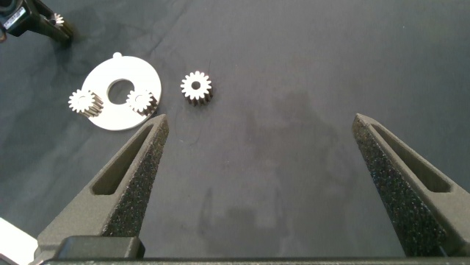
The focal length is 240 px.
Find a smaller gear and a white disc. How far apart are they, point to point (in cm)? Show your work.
Smaller gear: pixel (141, 101), depth ~ 37.7 cm
White disc: pixel (128, 68), depth ~ 42.0 cm
Difference across the image ~ 7.7 cm
Depth difference = 42.0 - 37.7 = 4.3 cm
Straight-line distance = sqrt(difference across the image**2 + depth difference**2) = sqrt(7.7**2 + 4.3**2) = 8.8 cm
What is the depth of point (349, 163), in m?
0.382
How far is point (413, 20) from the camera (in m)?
0.453
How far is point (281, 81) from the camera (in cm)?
42.0
